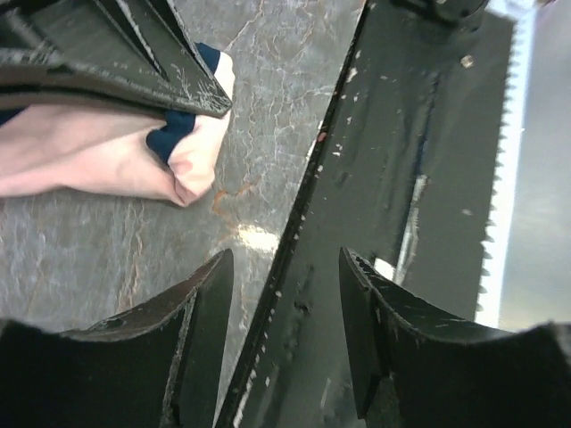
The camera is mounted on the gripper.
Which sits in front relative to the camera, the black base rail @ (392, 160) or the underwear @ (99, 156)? the underwear
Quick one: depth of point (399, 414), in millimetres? 73 millimetres
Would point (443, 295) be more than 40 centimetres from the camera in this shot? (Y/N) N
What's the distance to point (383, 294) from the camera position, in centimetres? 9.6 centimetres
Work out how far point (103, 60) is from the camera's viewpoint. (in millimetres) 136 millimetres
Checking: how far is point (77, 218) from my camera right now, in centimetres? 17.4 centimetres
